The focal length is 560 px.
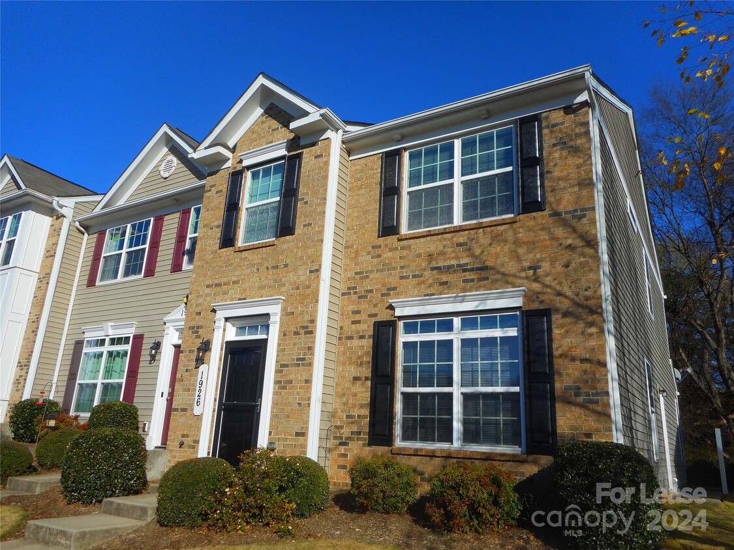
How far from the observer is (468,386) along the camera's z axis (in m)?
7.93

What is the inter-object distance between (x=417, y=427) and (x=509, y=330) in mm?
1947

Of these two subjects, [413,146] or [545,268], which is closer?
[545,268]

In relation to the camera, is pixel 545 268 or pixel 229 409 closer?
pixel 545 268

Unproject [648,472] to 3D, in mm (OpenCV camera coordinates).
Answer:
(2967, 2078, 5906)

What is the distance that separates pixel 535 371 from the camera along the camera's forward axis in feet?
24.2

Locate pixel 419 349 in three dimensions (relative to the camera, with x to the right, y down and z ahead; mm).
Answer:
(794, 1136, 8531)

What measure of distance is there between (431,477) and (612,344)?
2.99 metres

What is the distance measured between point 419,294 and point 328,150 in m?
3.26

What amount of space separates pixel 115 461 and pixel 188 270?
16.5 ft

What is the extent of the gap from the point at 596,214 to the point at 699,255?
17.9 meters

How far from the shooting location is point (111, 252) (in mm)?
14695

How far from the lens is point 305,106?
10.2m

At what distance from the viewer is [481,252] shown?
8.42 m

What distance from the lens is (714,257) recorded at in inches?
244

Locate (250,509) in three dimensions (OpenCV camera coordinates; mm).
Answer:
(-1422, 2880, 6871)

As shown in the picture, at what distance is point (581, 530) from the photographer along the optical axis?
18.6ft

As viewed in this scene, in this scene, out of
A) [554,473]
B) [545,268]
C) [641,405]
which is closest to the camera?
[554,473]

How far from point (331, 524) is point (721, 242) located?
17.2 meters

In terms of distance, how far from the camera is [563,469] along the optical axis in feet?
20.1

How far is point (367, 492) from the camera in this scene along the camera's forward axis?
7082 millimetres

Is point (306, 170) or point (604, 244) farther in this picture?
point (306, 170)

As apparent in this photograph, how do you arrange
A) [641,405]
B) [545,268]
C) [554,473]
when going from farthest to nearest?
[641,405] > [545,268] > [554,473]
